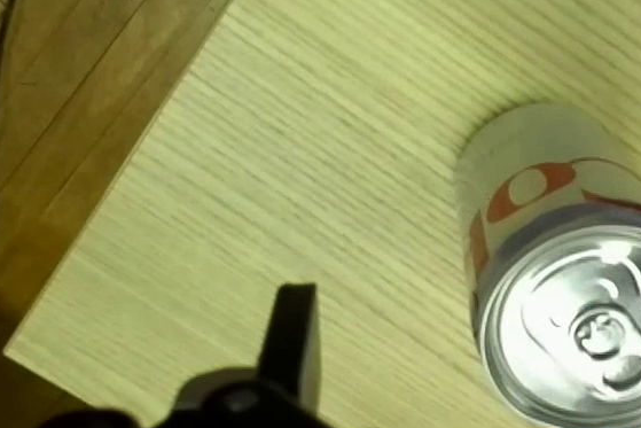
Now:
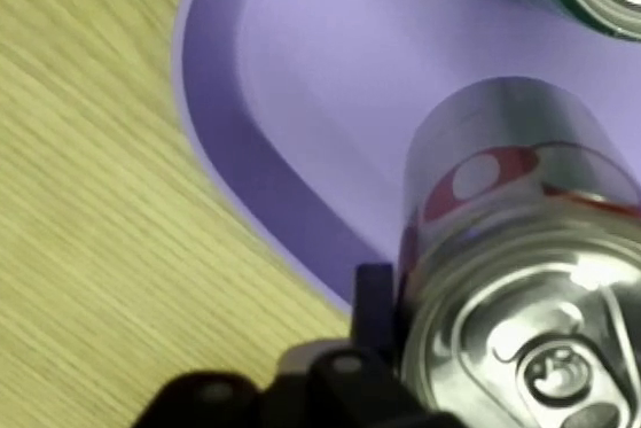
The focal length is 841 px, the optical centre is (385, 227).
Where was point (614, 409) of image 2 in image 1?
moved
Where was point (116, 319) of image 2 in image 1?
hidden
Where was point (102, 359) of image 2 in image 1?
hidden
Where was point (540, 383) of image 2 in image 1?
moved
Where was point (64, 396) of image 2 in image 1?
hidden
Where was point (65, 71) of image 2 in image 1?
out of view
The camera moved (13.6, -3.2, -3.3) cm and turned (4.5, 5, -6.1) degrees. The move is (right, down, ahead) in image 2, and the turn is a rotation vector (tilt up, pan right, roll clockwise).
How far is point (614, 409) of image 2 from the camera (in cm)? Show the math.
In image 1: it moved, so can't triangulate
Depth ~ 14.1 cm
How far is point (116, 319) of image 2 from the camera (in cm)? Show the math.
In image 1: hidden, so can't triangulate
Depth ~ 31.7 cm
